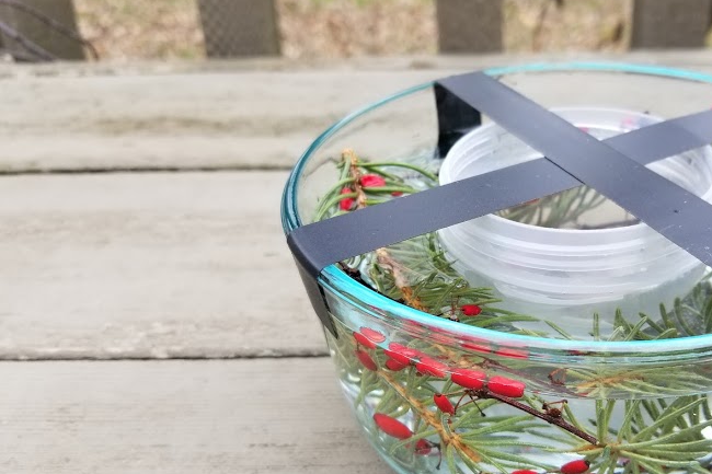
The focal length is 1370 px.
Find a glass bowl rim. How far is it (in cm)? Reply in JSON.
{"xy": [601, 346], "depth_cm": 34.7}
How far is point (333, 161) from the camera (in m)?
0.462
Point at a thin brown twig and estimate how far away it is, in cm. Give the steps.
Position in the image: (542, 416)
Opposite edges: (480, 392), (600, 444)
Span in the image = √((600 − 480)² + (444 − 392)²) = 131 px
Actual span ≈ 3.6 cm
Distance = focal length × actual span ÷ span in the image = 1370 × 3.6 ÷ 131 = 37.6 cm
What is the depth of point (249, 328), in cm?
51.4
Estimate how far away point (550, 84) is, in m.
0.540
